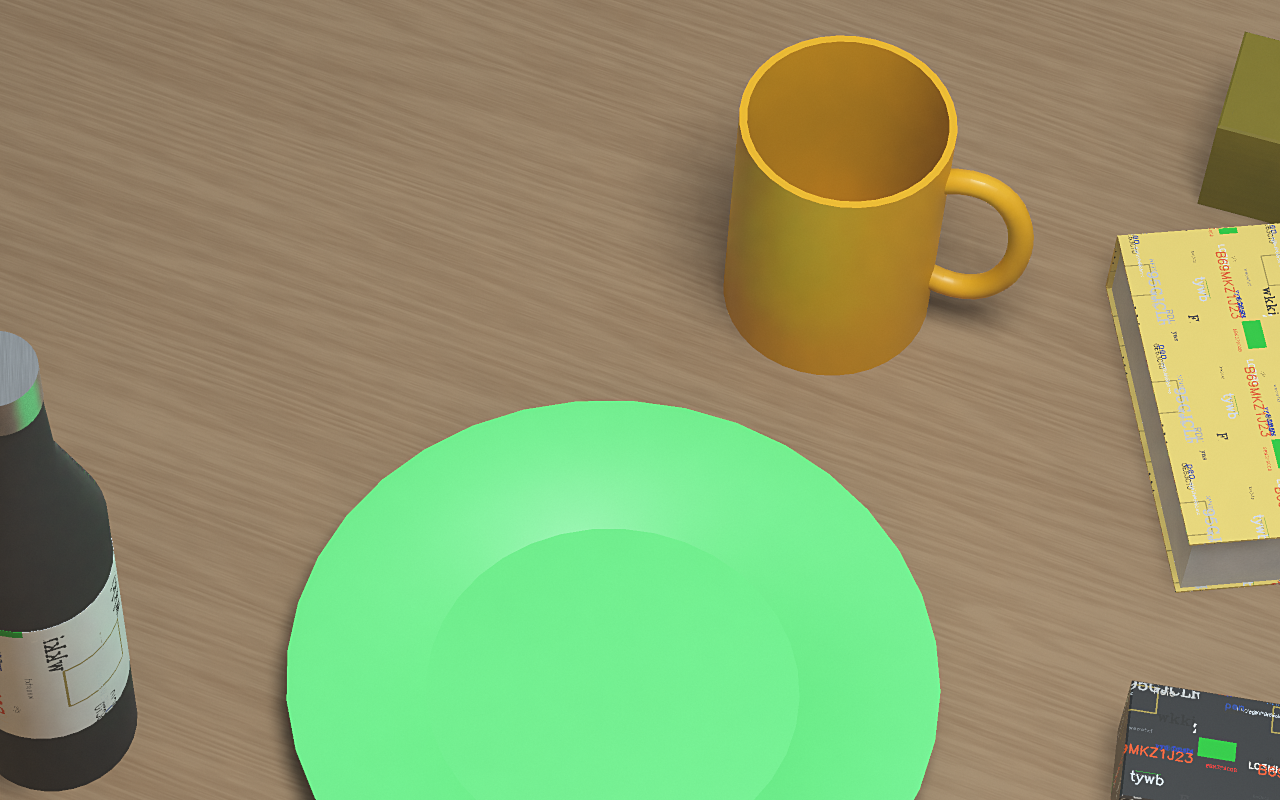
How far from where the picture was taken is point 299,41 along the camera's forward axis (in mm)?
1612

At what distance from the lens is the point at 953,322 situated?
1.543 m

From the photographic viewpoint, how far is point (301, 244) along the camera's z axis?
5.094ft

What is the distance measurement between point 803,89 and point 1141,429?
0.623ft

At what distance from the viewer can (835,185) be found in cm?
155.4

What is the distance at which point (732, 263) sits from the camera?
1514 millimetres

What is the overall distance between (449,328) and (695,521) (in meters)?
0.135

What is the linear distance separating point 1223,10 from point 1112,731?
1.183 feet

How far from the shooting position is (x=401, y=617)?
4.745 feet

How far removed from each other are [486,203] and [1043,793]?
34.2 centimetres

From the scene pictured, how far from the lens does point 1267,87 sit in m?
1.549

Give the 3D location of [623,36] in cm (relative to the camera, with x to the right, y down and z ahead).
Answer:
(-0.7, -15.4, 162.0)

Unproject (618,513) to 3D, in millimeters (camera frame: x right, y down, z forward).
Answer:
(-8, 44, 1479)

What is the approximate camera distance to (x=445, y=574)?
145.9 centimetres

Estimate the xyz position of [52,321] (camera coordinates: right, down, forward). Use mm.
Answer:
(-234, -31, 1527)

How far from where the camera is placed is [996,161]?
158.9cm

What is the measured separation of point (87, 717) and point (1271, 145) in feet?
1.725

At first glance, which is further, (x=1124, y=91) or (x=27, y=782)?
(x=1124, y=91)

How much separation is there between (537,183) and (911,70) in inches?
7.08

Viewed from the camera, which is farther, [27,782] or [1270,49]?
[1270,49]

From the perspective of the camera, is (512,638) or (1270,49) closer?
(512,638)
